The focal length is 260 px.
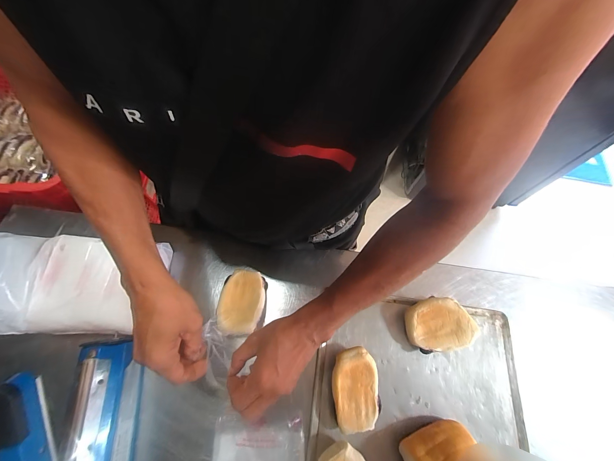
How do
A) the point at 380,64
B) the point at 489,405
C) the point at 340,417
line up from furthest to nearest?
the point at 489,405
the point at 340,417
the point at 380,64

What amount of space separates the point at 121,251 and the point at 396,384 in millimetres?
441

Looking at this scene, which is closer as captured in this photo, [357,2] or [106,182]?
[357,2]

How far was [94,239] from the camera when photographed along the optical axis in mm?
446

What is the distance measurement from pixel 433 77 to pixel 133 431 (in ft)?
1.833

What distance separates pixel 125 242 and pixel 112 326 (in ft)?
0.685

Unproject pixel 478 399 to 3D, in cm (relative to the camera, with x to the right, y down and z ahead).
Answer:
(27.8, 27.4, 42.4)

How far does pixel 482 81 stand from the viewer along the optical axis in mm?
166

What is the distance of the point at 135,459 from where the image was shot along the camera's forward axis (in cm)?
38.6

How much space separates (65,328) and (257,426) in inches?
12.89

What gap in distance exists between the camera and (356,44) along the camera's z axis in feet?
0.450

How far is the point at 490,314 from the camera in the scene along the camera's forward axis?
47.4 centimetres

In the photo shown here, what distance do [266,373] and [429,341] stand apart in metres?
0.279

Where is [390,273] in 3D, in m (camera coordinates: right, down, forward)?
(0.098, 0.050, 0.309)

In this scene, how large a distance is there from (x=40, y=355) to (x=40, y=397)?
21.5 cm

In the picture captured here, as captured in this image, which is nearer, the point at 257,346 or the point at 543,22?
the point at 543,22

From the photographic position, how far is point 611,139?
0.934m

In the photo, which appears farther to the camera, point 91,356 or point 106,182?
point 91,356

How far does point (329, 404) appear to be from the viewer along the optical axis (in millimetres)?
420

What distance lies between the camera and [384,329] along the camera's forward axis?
461 millimetres

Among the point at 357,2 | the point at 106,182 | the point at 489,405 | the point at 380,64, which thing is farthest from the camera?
the point at 489,405

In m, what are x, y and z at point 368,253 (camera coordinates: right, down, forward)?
(0.078, 0.030, 0.334)

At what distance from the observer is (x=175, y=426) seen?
0.400 meters
